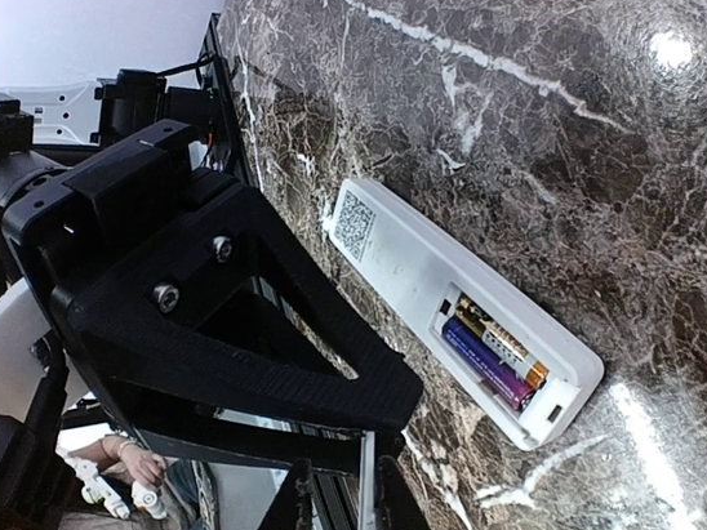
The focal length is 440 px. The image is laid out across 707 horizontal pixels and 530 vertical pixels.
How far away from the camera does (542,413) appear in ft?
0.409

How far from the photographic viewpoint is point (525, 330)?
12.8 cm

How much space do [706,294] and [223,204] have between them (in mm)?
138

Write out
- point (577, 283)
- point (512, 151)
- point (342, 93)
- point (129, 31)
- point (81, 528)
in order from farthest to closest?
point (81, 528) > point (129, 31) > point (342, 93) > point (512, 151) > point (577, 283)

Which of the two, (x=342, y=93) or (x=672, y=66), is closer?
(x=672, y=66)

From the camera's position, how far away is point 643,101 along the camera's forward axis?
10.9 centimetres

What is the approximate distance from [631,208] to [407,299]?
0.093 meters

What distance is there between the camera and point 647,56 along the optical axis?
105mm

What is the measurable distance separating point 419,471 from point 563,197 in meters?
0.144

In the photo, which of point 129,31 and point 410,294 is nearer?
point 410,294

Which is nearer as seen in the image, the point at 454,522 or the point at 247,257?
the point at 247,257

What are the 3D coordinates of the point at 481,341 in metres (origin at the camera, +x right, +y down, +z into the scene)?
(0.044, 0.026, 0.146)

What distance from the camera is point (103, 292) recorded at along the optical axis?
0.090 m

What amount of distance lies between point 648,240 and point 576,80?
59 mm

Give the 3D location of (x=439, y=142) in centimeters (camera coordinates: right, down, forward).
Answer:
(3.8, -5.4, 18.9)

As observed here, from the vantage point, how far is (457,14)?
0.172m

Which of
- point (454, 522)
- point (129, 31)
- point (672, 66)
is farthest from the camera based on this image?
point (129, 31)

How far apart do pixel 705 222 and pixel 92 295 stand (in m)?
0.159

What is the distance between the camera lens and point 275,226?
0.119 meters

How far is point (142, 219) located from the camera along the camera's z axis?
105 millimetres

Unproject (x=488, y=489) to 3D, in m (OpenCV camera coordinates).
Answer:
(0.057, 0.094, 0.163)

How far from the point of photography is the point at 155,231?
108mm

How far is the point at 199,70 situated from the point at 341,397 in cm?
55.0
